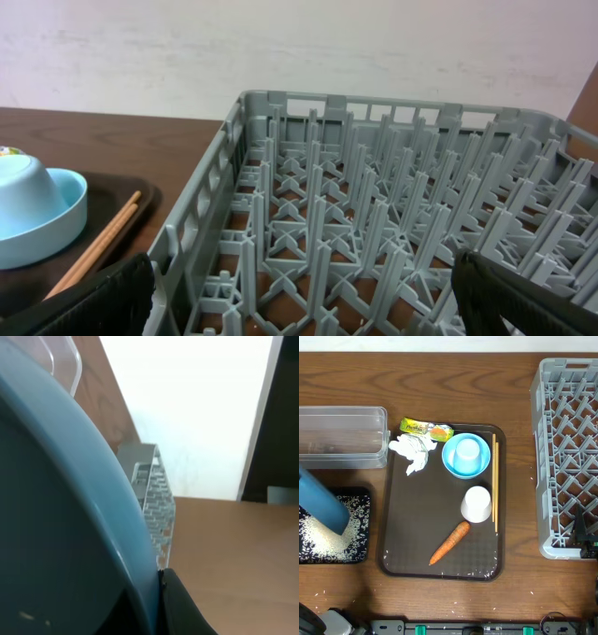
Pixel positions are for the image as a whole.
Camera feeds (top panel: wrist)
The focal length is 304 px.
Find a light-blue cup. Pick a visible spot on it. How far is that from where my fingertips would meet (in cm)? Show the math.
Where the fingertips would meet: at (295, 278), depth ≈ 9.5 cm
Light-blue cup: at (33, 210), depth ≈ 27.3 cm
Forward = object depth - fingertip depth = 27.3 - 9.5 = 17.8 cm
Right of the fingertips ≈ -23.8 cm
Down from the fingertips ≈ 0.5 cm
Straight-line distance = √(forward² + right² + down²) = √(17.8² + (-23.8)² + 0.5²) = 29.7 cm
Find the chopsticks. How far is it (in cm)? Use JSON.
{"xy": [98, 247], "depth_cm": 29.9}
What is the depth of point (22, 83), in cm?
58.0
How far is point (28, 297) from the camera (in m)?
0.26
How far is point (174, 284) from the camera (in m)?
0.20
